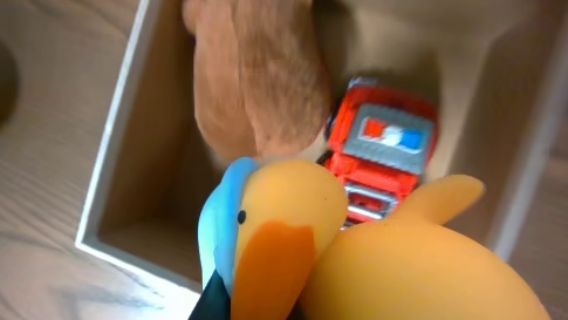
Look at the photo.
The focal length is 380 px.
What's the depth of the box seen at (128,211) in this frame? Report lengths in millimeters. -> 213 mm
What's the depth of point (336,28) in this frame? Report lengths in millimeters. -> 257 mm
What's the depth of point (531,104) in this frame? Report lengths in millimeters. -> 178 mm
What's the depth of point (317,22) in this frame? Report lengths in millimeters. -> 258 mm
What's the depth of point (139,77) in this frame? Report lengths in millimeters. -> 176 mm
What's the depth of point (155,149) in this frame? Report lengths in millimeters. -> 219 mm
